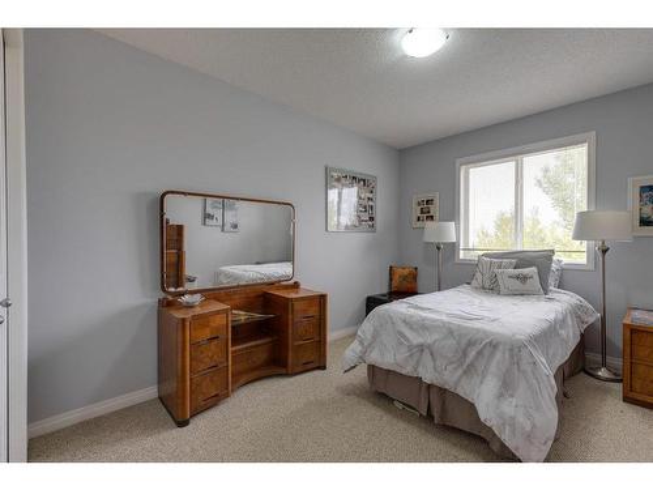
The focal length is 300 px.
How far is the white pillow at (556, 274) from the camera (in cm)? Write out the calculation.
Endpoints: (558, 258), (552, 288)
Physical span ≈ 30.8 cm
Apparent span = √((558 - 552)² + (288 - 258)²) = 31 px
Depth = focal length × physical span / apparent span = 300 × 30.8 / 31 = 298.1 cm
